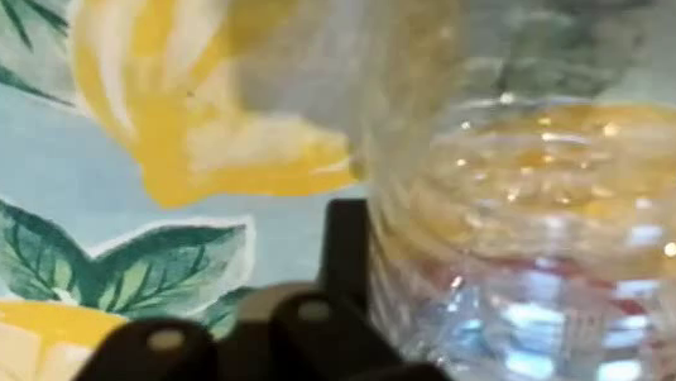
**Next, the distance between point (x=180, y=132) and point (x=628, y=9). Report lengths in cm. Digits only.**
8.8

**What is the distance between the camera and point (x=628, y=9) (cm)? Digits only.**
15.1

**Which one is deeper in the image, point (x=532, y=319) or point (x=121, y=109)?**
point (x=121, y=109)

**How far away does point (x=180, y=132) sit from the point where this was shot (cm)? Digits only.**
18.4

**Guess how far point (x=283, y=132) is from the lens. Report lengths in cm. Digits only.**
18.3

